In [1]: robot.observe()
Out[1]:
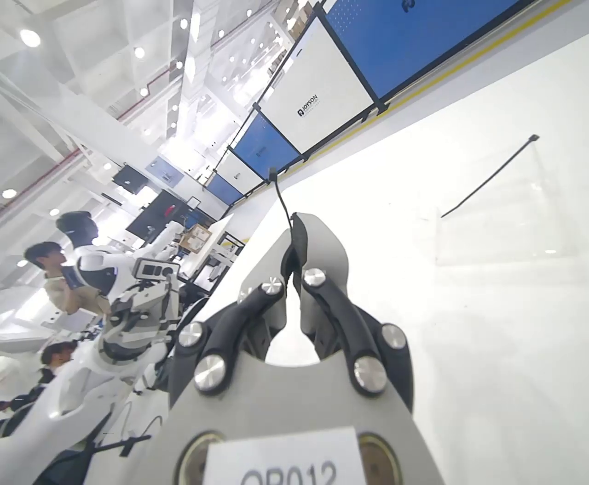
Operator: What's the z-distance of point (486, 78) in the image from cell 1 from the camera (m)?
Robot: Roughly 1.29 m from the viewpoint.
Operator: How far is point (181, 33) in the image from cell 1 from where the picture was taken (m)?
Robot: Somewhere near 3.96 m.
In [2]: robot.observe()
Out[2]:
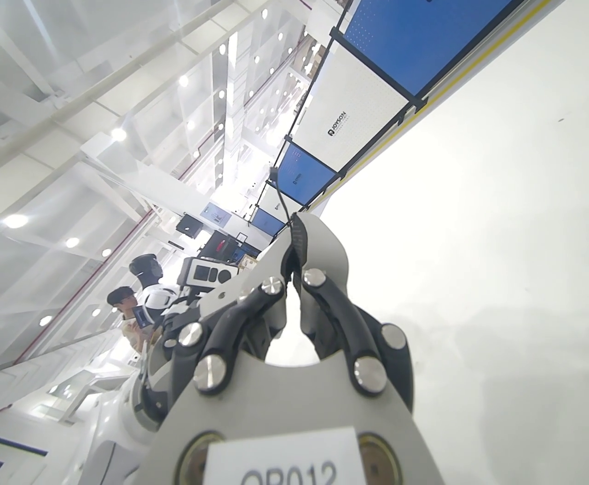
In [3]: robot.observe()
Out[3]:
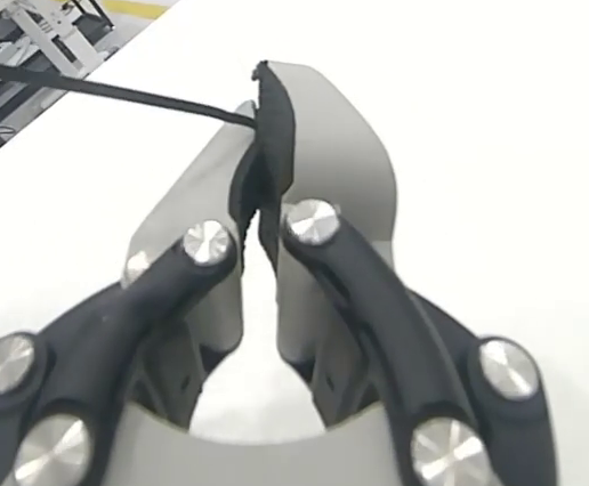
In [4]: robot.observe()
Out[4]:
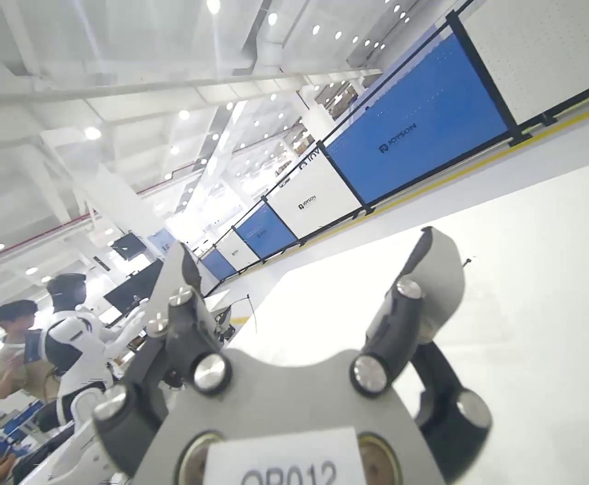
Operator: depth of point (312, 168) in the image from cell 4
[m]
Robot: Depth: 2.41 m.
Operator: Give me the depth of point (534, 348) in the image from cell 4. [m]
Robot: Approximately 0.20 m.
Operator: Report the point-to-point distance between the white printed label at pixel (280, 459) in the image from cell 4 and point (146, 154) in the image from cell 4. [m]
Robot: It's about 5.48 m.
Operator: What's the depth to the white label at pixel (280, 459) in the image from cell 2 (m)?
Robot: Roughly 0.04 m.
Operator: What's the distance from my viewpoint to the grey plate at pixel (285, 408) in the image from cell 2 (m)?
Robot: That's 0.05 m.
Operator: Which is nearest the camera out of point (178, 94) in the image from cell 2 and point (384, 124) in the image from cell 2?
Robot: Going with point (384, 124) in the image from cell 2.
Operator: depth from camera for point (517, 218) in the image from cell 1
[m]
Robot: 0.19 m or so.
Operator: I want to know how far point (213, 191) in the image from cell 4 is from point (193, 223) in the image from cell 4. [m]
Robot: Straight line: 0.96 m.
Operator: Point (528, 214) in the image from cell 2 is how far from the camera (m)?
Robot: Point (528, 214) in the image from cell 2 sits about 0.16 m away.
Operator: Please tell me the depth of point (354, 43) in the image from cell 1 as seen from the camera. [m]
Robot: The camera is 1.67 m from point (354, 43) in the image from cell 1.
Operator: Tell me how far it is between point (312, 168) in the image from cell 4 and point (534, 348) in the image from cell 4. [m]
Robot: About 2.36 m, straight-line.
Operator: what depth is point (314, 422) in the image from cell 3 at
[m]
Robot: Point (314, 422) in the image from cell 3 sits about 0.25 m away.
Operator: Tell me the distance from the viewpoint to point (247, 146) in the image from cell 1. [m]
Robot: Roughly 3.01 m.
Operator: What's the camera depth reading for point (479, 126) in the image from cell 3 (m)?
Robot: Roughly 0.28 m.
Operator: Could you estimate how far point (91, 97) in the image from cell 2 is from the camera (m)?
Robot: Its depth is about 2.96 m.
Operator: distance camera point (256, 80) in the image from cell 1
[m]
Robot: It's roughly 5.14 m from the lens.
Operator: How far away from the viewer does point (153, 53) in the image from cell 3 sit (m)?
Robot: Roughly 0.50 m.
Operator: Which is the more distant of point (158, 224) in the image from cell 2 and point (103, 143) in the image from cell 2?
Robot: The more distant is point (158, 224) in the image from cell 2.
